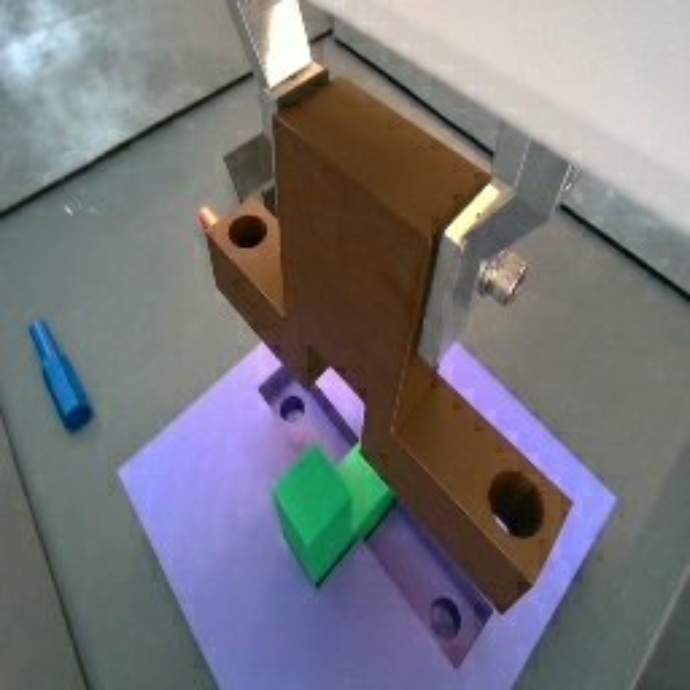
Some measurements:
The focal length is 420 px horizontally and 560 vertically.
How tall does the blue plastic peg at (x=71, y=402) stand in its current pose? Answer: about 2.0 cm
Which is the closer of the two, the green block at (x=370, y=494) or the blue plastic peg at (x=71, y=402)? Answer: the green block
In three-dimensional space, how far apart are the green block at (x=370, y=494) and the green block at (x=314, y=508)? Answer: about 5.9 cm
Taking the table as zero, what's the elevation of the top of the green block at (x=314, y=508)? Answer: about 10.8 cm
